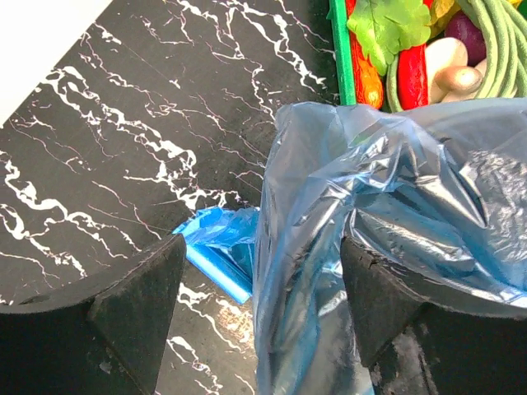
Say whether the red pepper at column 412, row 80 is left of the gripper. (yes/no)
no
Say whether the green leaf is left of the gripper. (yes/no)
no
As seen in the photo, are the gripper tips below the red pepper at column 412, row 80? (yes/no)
yes
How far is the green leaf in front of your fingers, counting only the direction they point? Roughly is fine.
304mm
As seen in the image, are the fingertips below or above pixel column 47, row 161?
below
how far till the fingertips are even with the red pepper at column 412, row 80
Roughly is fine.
259mm
